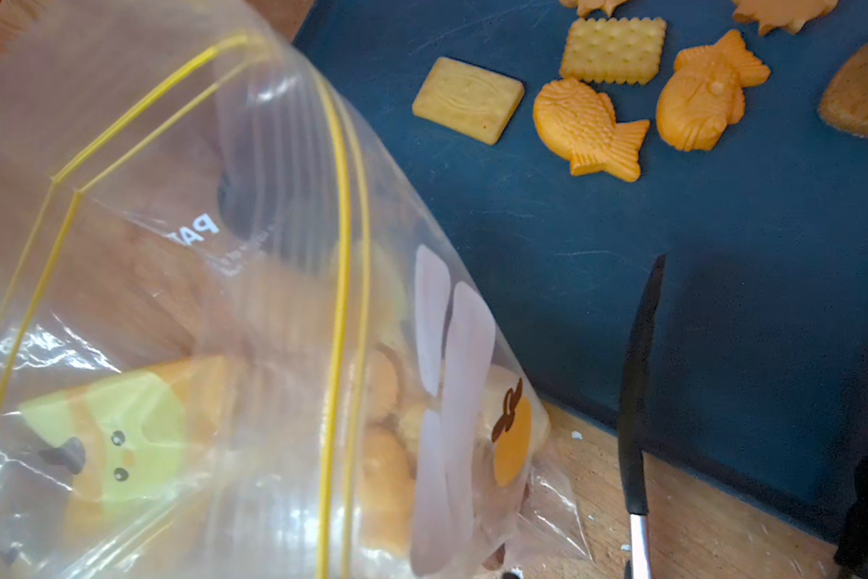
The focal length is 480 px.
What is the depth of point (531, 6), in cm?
27.8
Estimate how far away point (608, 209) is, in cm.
23.7
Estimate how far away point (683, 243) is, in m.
0.224
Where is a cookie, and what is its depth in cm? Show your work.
Pixel: (615, 50)
Edges: (565, 48), (662, 52)
Size in pixels = sqrt((662 - 565)^2 + (52 - 48)^2) = 97 px
Actual size: about 4.8 cm
Distance from the camera = focal length * actual size / size in pixels = 480 * 4.8 / 97 = 23.8 cm
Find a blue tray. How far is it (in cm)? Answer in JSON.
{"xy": [755, 372], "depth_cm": 20.4}
